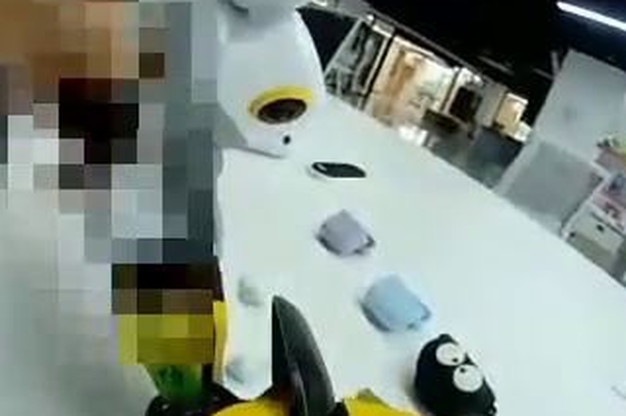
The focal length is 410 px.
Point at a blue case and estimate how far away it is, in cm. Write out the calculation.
Position in the image: (396, 303)
Opposite edges: (377, 327), (413, 291)
Span in pixels = sqrt((413 - 377)^2 + (327 - 291)^2) = 51 px
True span ≈ 4.3 cm
Depth = focal length * true span / span in pixels = 410 * 4.3 / 51 = 34.6 cm
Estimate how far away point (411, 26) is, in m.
4.75
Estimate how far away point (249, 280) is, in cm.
32.0
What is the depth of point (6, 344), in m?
0.17
